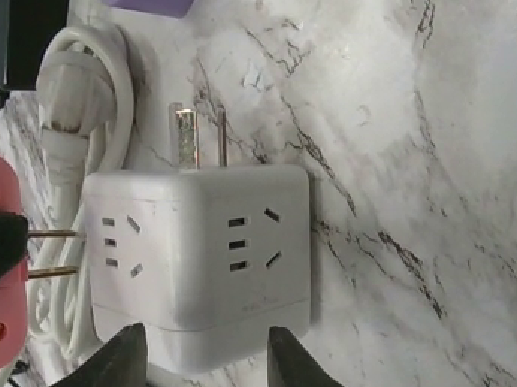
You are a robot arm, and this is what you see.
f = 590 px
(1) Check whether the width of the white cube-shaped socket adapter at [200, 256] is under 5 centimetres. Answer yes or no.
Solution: no
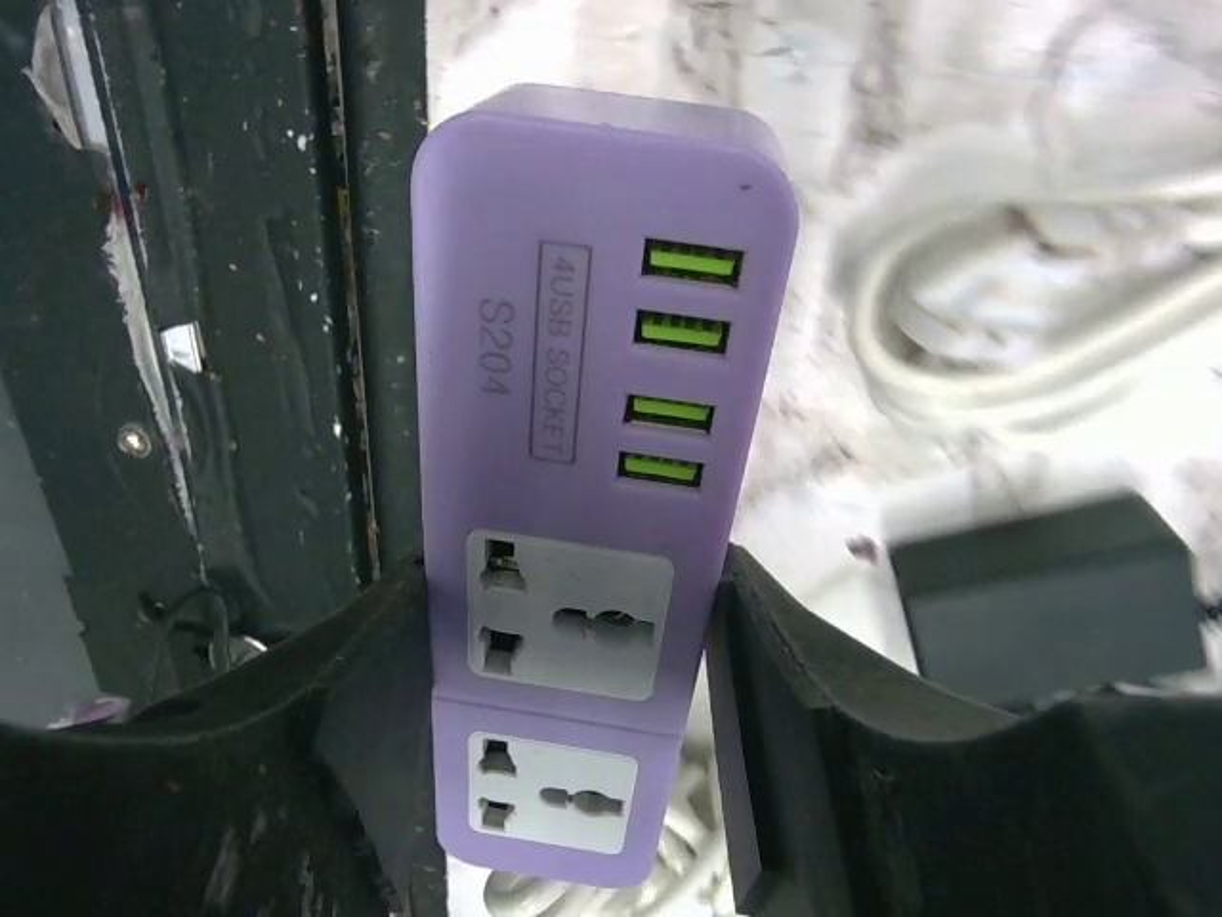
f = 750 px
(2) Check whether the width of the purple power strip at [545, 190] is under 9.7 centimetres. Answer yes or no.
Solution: yes
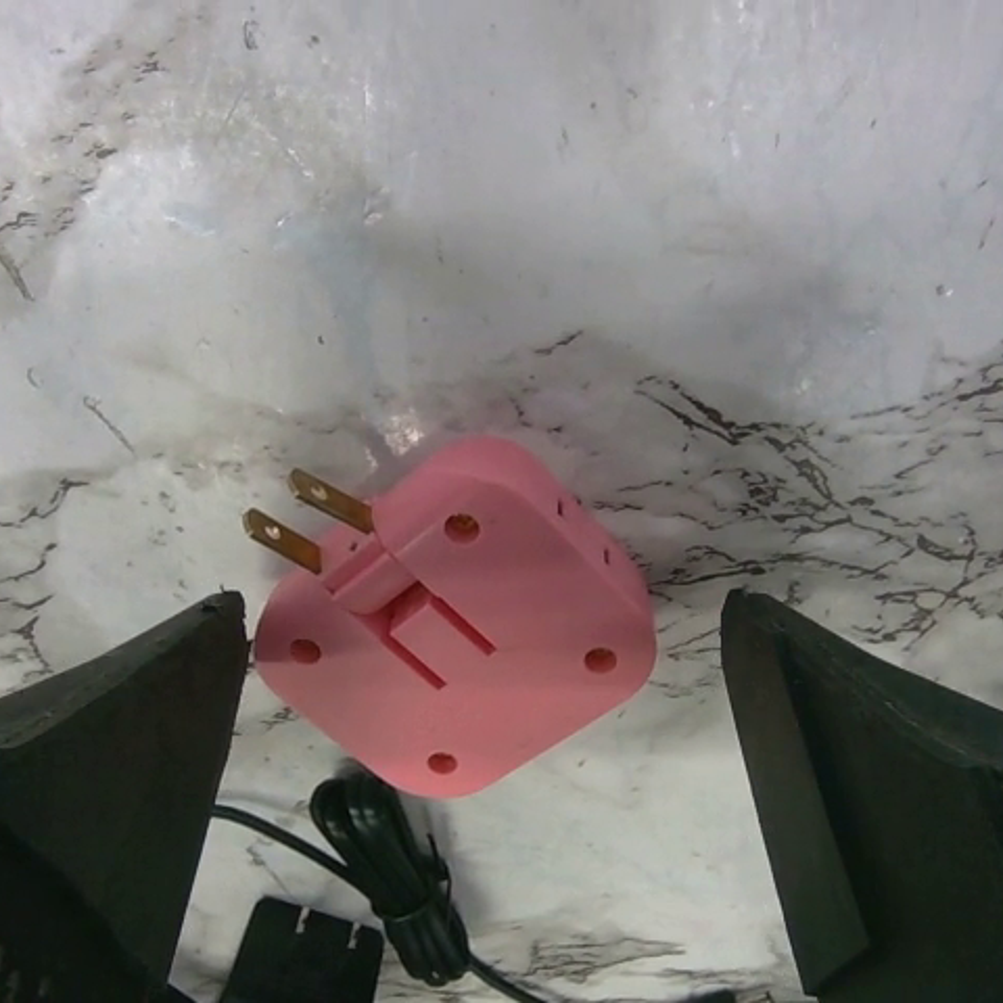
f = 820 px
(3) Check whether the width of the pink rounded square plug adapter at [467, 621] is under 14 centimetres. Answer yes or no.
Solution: yes
